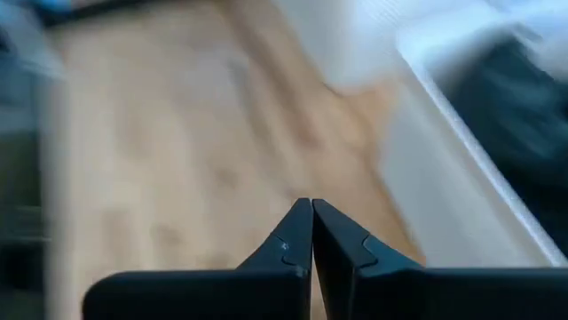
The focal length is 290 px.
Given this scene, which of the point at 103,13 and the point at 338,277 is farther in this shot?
the point at 103,13

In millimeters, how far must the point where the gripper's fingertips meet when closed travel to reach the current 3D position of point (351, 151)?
332

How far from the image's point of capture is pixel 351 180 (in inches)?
16.24

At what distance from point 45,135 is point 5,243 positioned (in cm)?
17.9

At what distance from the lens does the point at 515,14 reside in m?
0.297

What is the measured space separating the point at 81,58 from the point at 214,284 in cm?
66.7

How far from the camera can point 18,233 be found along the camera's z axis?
383 millimetres

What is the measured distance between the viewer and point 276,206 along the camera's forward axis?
404 millimetres

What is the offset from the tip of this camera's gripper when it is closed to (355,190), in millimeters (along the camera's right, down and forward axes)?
(82, 24, 297)

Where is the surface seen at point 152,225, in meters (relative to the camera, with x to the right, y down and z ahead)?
(-0.192, 0.091, 0.400)

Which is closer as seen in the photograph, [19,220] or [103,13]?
[19,220]

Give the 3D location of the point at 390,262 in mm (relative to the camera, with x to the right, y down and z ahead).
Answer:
(21, 22, 61)

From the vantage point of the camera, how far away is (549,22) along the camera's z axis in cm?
30.8

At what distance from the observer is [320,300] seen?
35.5 cm

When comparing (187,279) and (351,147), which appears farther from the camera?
(351,147)

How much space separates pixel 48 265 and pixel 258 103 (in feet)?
1.203

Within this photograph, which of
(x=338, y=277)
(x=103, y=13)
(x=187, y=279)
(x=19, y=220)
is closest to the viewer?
(x=187, y=279)

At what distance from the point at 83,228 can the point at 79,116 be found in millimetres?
199

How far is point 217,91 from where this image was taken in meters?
0.481

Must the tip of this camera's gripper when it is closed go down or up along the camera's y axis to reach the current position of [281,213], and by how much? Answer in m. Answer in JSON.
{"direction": "down", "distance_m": 0.055}

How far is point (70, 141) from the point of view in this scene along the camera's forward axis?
0.460 m

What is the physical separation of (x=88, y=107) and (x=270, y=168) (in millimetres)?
339

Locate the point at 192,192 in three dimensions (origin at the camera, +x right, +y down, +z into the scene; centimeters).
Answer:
(-14.0, 4.6, 41.5)

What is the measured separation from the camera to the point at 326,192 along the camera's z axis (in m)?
0.407

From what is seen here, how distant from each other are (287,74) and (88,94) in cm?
35.2

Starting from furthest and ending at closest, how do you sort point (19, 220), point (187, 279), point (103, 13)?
point (103, 13) > point (19, 220) > point (187, 279)

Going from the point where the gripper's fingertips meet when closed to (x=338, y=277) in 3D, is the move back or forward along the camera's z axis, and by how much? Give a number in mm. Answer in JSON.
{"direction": "back", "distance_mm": 37}
